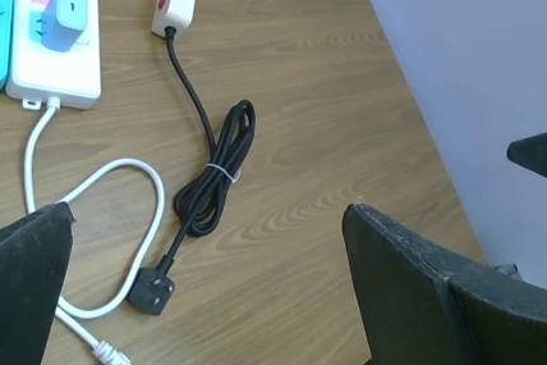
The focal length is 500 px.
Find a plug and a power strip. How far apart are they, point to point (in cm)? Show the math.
Plug: at (151, 291), depth ≈ 43.2 cm
Power strip: at (54, 54), depth ≈ 44.5 cm
Gap across the image ≈ 22.5 cm
Depth gap = 44.5 − 43.2 = 1.3 cm
Distance = √(gap across the image² + depth gap²) = √(22.5² + 1.3²) = 22.5 cm
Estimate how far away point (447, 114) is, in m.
0.834
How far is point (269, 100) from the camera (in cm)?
63.1
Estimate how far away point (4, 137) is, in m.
0.426
